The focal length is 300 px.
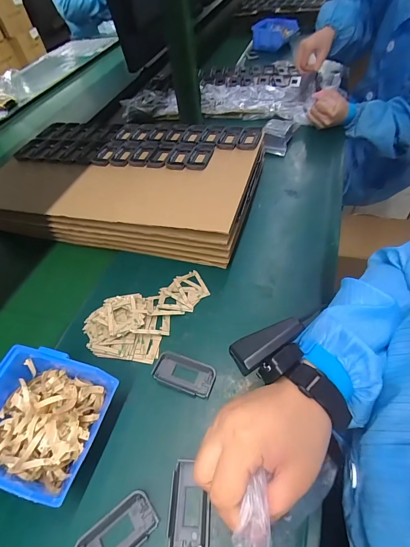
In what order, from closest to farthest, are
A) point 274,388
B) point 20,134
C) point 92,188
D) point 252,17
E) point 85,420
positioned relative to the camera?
point 274,388
point 85,420
point 92,188
point 20,134
point 252,17

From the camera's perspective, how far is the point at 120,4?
33.97 inches

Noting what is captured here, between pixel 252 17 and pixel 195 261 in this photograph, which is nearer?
pixel 195 261

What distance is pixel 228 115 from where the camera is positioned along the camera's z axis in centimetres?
77.2

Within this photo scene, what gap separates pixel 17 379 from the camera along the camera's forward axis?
0.36 m

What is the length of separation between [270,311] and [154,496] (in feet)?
0.83

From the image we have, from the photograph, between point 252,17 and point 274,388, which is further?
point 252,17

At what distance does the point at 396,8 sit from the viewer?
66.8 cm

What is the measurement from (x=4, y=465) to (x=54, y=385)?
84mm

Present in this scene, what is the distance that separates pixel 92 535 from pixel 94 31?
255.9cm

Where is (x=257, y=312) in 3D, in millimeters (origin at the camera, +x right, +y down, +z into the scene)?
(74, 54, 427)

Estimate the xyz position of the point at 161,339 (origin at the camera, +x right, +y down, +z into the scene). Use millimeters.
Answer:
(-58, 89, 412)

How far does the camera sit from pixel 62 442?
0.31m

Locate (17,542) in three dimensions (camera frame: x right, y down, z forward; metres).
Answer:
(-0.183, 0.262, 0.296)

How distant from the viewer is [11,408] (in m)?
0.35

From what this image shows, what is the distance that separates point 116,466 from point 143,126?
2.033ft

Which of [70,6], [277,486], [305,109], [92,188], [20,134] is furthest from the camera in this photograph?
[70,6]

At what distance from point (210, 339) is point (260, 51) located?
3.418ft

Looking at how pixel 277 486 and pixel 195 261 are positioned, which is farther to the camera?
pixel 195 261

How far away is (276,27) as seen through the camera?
40.38 inches

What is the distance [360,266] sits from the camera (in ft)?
3.33

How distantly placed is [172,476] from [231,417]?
12.8 cm

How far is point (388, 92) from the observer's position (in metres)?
0.68
